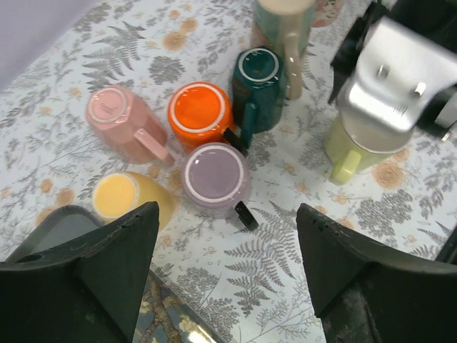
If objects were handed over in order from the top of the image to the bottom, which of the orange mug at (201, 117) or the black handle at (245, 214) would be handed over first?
The orange mug
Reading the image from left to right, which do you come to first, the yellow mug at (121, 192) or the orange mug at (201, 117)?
The yellow mug
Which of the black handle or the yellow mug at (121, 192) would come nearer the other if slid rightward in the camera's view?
The yellow mug
